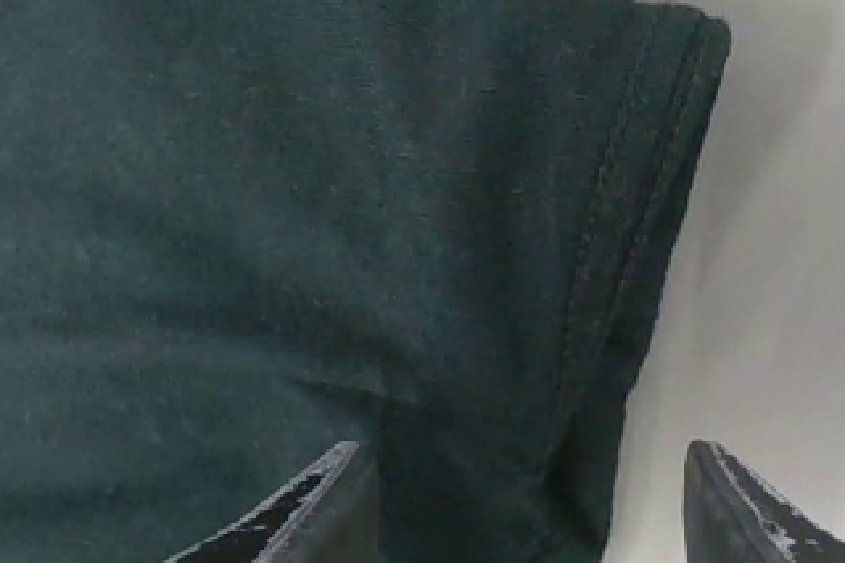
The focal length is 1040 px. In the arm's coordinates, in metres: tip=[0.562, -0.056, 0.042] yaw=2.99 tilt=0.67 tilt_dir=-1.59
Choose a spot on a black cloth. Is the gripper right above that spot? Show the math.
Black cloth: pixel (122, 199)
Where the gripper would land: (534, 450)
Gap right in the picture ≈ -0.061 m
Gap up in the picture ≈ 0.036 m
Picture right, in the arm's axes = (cos(yaw), sin(yaw)) = (cos(2.99), sin(2.99)) = (-0.989, 0.151)
Picture up, in the arm's axes = (-sin(yaw), cos(yaw)) = (-0.151, -0.989)
Move = gap right * picture right + gap up * picture up = -0.061 * (-0.989, 0.151) + 0.036 * (-0.151, -0.989) = (0.055, -0.045) m
Target = tip + move = (0.562, -0.056) + (0.055, -0.045) = (0.617, -0.101) m
Distance to move = sqrt(0.055^2 + (-0.045)^2) = 0.071 m
Lined up (within 0.02 m)? 0.071 >= 0.02, so no
